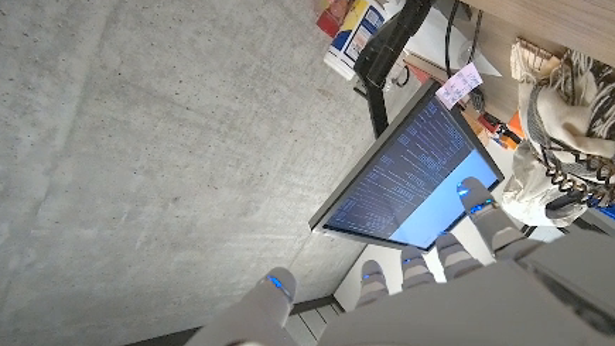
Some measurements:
For this image, determine the depth of pixel (81, 67).
A) 1.731 m B) 3.399 m C) 0.449 m D) 0.882 m
D

What's the camera's distance to pixel (204, 30)?
A) 0.984 m B) 0.570 m
A

Pixel (211, 76) or pixel (69, 102), farther from camera?
A) pixel (69, 102) B) pixel (211, 76)
B

How much distance separates the camera from pixel (300, 237)?
A) 1.839 m B) 3.358 m C) 6.131 m
A

